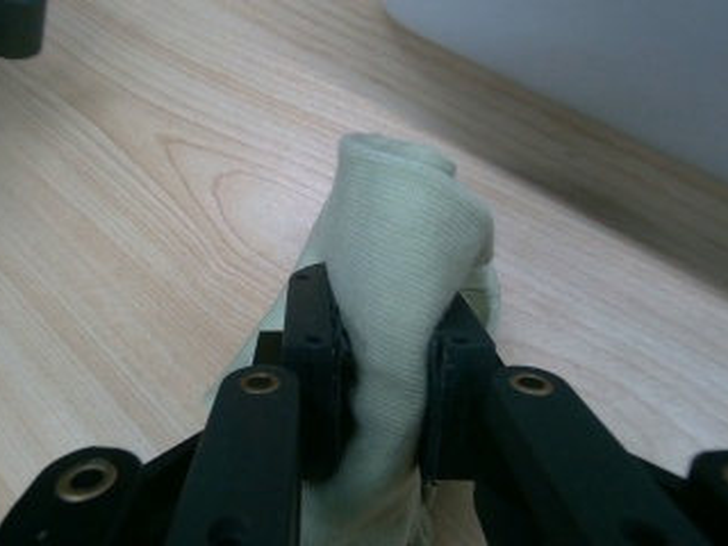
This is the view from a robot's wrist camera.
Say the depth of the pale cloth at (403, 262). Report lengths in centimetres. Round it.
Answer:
8 centimetres
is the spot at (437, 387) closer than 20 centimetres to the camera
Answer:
Yes
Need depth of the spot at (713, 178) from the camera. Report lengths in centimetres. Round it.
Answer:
13 centimetres
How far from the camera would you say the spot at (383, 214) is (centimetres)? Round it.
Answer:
8 centimetres
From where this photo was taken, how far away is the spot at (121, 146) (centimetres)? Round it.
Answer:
18 centimetres
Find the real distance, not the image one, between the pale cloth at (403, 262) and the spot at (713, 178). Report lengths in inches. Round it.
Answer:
4 inches
